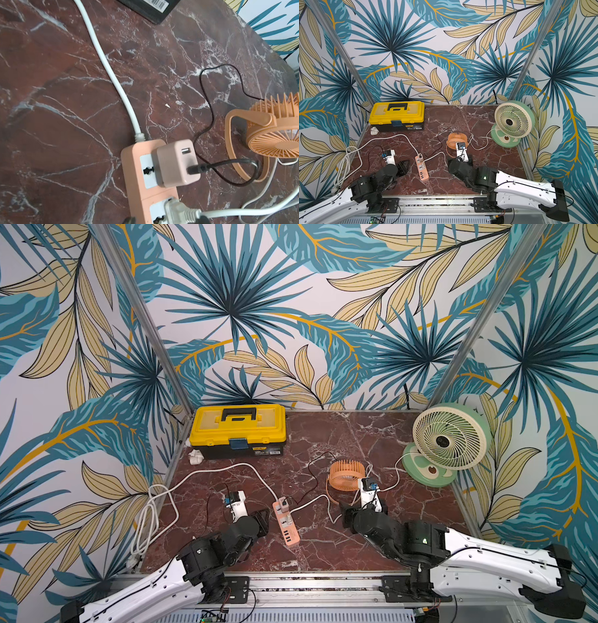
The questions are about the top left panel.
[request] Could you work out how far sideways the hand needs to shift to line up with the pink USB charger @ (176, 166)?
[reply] Right 1.1 centimetres
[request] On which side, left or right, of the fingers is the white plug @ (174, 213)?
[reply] Right
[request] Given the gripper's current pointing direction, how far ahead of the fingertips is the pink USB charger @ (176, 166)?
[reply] Approx. 7.9 centimetres
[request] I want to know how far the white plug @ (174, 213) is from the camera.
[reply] Approx. 19.5 centimetres
